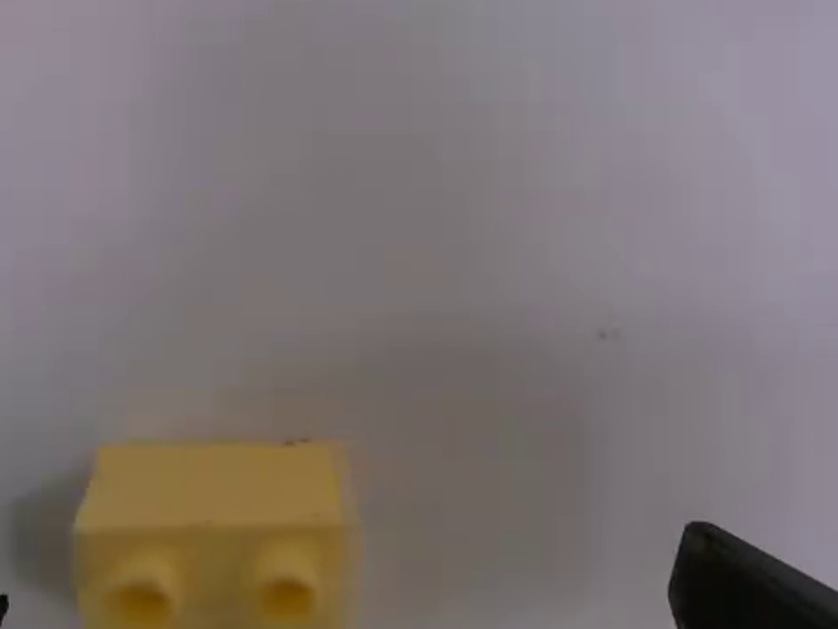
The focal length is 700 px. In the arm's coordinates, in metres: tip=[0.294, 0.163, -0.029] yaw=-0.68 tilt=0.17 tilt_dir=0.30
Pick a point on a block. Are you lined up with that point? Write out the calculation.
Block: pixel (213, 551)
Where the gripper would land: (334, 567)
Offset right in the image ≈ -0.014 m
Offset up in the image ≈ 0.013 m
Image right, in the arm's axes = (cos(yaw), sin(yaw)) = (cos(-0.68), sin(-0.68)) = (0.778, -0.629)
Image up, in the arm's axes = (-sin(yaw), cos(yaw)) = (0.629, 0.778)
Move = offset right * image right + offset up * image up = -0.014 * (0.778, -0.629) + 0.013 * (0.629, 0.778) = (-0.003, 0.019) m
New position = tip + move = (0.294, 0.163) + (-0.003, 0.019) = (0.291, 0.182) m
Distance to move = sqrt((-0.003)^2 + 0.019^2) = 0.019 m
Lined up (within 0.02 m)? 0.019 < 0.02, so yes
